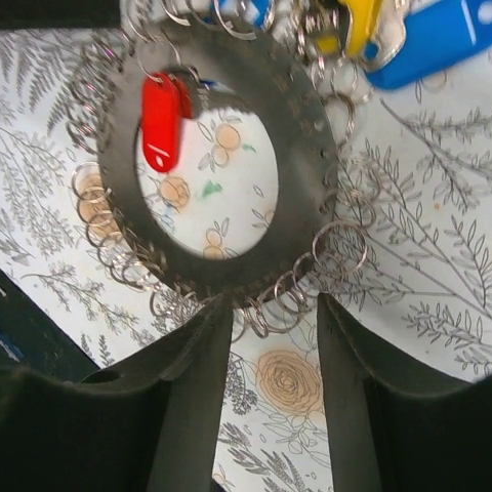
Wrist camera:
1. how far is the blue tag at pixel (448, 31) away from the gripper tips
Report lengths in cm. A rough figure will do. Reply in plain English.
Straight-line range from the fingertips to the blue tag at pixel (448, 31): 11 cm.
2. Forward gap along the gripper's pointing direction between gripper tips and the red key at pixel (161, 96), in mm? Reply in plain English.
Along the gripper's pointing direction, the red key at pixel (161, 96) lies ahead of the fingertips by 93 mm.
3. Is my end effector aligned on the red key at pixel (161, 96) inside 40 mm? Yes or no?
no
